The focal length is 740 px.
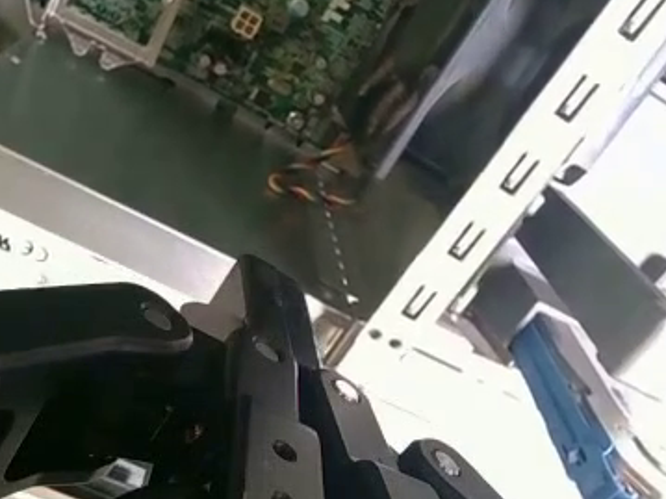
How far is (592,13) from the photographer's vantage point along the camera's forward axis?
7.41 inches

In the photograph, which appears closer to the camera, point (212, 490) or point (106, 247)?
point (212, 490)

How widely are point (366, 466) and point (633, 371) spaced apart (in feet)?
0.647

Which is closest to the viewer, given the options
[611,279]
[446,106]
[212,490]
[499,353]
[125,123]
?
[212,490]

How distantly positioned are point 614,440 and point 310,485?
0.262 metres

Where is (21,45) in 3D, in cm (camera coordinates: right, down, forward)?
(-11.9, -7.8, 27.4)

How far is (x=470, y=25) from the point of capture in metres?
0.202

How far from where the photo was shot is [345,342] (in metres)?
0.223

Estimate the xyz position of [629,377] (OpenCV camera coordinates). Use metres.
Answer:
(0.103, 0.046, 0.269)

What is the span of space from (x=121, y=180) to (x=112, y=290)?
12.1 centimetres

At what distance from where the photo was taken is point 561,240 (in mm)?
353

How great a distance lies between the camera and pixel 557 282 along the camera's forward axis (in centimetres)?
33.9

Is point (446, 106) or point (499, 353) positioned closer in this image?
point (446, 106)

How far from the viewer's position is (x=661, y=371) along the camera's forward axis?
269 mm

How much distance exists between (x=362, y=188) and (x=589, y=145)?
86 millimetres

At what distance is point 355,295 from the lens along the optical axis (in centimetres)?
24.3

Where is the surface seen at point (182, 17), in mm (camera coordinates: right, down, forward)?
(-66, -100, 322)

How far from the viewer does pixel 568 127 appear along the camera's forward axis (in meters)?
0.196

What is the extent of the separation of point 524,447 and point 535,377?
0.132 metres

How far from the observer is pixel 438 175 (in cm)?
21.8

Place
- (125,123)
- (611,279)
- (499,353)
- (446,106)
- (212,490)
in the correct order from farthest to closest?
(499,353) → (611,279) → (125,123) → (446,106) → (212,490)

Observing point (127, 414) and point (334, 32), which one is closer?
point (127, 414)

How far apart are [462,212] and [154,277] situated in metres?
0.092
